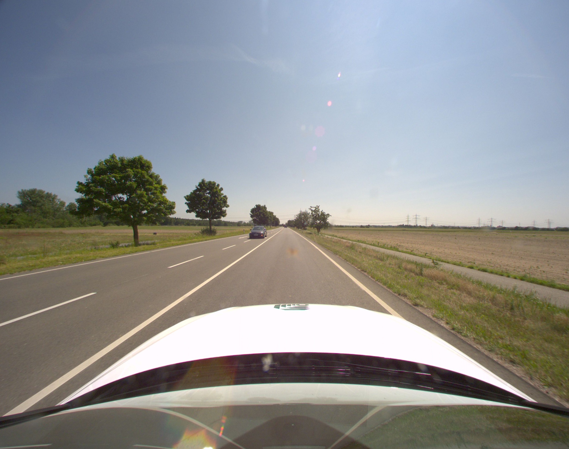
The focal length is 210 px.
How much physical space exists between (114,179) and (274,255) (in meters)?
15.6

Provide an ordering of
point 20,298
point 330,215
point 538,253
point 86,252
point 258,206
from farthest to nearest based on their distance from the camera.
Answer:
point 258,206, point 330,215, point 538,253, point 86,252, point 20,298

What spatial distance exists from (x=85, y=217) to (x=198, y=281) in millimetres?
15164

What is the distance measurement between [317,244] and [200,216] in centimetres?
2200

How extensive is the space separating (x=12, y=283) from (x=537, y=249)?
41421 mm

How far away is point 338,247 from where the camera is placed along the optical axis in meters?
14.5

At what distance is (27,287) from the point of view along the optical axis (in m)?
5.45

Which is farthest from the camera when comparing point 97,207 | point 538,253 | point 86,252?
point 538,253

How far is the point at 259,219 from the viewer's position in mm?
77987

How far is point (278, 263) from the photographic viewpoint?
336 inches

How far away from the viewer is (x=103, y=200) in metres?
15.5

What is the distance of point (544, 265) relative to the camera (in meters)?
14.8

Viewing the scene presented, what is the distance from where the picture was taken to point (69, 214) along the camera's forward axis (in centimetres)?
1359

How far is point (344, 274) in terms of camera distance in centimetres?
656

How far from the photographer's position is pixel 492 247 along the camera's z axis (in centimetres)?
2658

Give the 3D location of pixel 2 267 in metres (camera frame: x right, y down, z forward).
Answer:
(-10.79, 1.66, 8.03)

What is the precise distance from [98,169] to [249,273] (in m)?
16.5

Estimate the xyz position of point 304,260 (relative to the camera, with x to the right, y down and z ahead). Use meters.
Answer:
(0.70, 1.58, 9.15)

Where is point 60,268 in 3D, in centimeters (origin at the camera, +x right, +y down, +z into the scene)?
(-855, 167, 800)

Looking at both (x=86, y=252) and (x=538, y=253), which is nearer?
(x=86, y=252)

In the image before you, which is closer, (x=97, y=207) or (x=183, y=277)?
(x=183, y=277)

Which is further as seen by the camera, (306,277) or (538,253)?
(538,253)

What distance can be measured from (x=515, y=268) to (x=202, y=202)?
32.5 m
